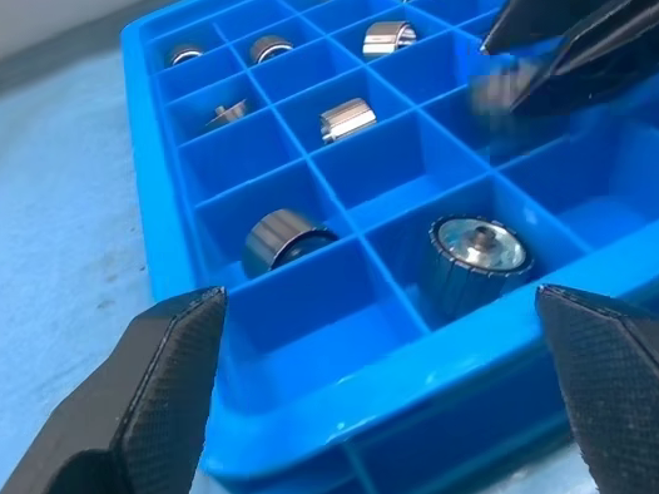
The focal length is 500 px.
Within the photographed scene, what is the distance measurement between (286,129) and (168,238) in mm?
90

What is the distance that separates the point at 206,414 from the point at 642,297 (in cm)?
9.6

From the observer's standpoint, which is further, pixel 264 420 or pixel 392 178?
pixel 392 178

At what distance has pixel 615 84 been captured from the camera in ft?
0.494

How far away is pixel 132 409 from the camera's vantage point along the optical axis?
0.204 ft

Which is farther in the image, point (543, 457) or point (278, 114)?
point (278, 114)

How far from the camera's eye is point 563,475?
0.433ft

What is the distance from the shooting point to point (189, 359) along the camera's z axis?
0.260ft

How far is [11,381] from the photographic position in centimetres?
22.2

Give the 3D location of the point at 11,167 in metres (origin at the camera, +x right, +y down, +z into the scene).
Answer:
(-0.258, -0.065, 0.393)

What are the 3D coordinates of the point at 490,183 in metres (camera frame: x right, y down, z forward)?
(0.055, -0.022, 0.169)

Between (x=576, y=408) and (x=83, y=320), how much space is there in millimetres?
223

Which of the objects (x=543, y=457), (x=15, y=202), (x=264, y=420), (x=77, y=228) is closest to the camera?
(x=264, y=420)

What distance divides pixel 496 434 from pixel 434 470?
0.062 feet

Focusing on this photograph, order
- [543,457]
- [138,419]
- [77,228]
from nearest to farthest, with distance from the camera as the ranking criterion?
[138,419], [543,457], [77,228]

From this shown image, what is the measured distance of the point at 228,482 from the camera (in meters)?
0.098

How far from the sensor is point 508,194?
164 mm

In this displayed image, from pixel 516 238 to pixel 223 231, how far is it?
0.380 feet

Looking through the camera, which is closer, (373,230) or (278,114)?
(373,230)

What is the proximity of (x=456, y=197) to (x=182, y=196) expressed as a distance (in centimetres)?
10.4

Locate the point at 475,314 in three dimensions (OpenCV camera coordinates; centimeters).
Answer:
(3.3, 1.5, 11.0)

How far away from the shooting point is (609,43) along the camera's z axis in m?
0.142

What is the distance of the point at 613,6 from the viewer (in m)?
0.142
